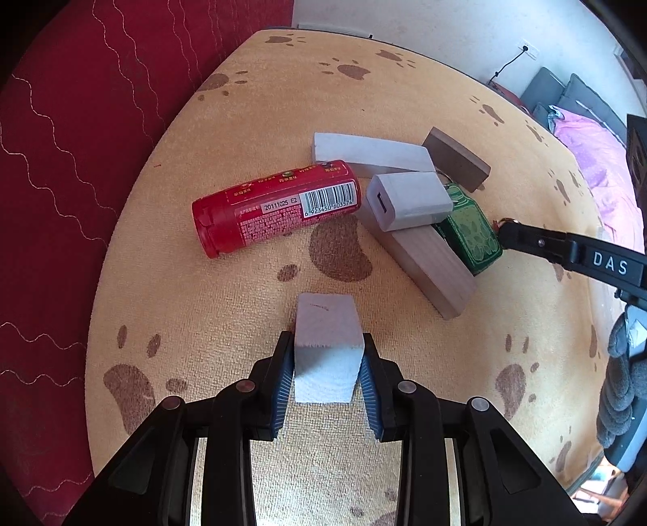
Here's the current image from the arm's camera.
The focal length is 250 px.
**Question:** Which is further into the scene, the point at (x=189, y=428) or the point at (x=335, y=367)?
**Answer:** the point at (x=335, y=367)

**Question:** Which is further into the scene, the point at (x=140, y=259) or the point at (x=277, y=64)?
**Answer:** the point at (x=277, y=64)

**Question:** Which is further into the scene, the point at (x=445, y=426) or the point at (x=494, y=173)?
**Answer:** the point at (x=494, y=173)

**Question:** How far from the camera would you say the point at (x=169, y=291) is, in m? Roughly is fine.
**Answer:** about 0.12 metres

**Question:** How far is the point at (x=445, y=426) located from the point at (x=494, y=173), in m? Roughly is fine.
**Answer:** about 0.25 metres

